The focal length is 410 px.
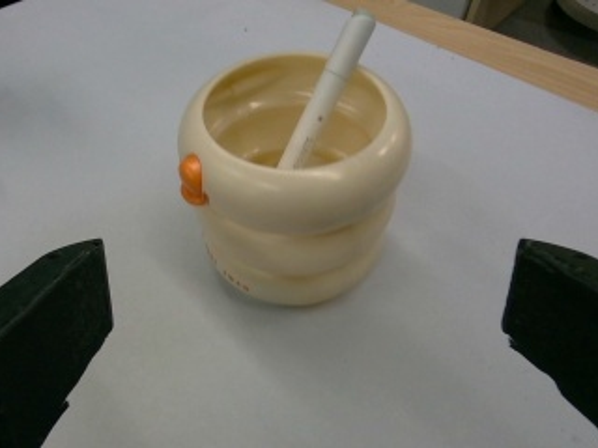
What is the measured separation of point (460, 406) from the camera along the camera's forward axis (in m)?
0.196

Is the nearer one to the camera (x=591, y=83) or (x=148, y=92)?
(x=148, y=92)

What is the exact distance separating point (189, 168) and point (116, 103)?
0.218 meters

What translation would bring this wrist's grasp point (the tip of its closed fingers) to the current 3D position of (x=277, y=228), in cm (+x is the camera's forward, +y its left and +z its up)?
(4.6, 0.9, 0.5)

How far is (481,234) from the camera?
0.256 meters

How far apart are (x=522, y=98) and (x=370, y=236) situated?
0.236m

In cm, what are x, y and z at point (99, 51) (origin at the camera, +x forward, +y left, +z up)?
(37.9, 19.3, 16.8)

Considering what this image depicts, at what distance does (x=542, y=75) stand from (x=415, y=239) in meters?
0.256

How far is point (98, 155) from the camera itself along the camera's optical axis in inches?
11.52

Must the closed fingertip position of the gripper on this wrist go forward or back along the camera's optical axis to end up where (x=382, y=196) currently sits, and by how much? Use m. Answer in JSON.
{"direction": "forward", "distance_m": 0.052}

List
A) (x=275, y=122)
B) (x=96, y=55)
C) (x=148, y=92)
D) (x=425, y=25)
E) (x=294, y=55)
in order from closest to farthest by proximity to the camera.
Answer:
(x=294, y=55), (x=275, y=122), (x=148, y=92), (x=96, y=55), (x=425, y=25)

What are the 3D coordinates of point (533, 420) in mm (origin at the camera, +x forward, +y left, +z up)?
(193, -107, -90)

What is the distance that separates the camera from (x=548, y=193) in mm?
277

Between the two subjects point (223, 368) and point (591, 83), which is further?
point (591, 83)

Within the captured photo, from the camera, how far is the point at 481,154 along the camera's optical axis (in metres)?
0.299

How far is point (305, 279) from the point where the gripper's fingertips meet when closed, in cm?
8.5

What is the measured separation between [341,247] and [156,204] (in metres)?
0.145

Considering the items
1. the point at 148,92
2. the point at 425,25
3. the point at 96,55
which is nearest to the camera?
the point at 148,92

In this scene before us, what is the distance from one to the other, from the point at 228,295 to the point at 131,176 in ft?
0.398

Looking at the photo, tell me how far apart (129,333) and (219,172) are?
115 millimetres

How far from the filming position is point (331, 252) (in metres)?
0.179

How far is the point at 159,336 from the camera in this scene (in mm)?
212

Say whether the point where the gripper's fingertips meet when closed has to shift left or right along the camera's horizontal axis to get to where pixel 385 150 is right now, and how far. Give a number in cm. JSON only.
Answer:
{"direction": "right", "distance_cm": 3.3}

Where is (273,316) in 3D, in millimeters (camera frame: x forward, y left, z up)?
(220, 14, -50)

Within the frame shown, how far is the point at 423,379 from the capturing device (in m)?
0.203

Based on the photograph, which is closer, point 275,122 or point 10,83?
point 275,122

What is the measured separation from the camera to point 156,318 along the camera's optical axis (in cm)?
21.8
